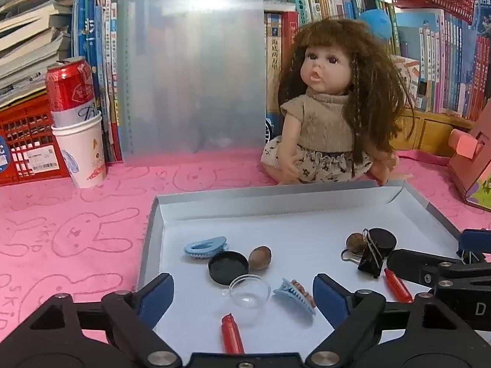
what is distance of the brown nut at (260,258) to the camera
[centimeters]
It's 22.5 centimeters away.

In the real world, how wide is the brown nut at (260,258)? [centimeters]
That'd be about 1.9 centimeters.

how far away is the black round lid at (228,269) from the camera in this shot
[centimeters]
The camera is 22.6 centimeters from the black round lid at (228,269).

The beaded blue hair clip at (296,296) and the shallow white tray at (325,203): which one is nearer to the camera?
That would be the beaded blue hair clip.

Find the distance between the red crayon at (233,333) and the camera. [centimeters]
Estimated at 17.2 centimeters.

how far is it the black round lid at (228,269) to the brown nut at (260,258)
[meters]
Estimated: 0.028 meters.

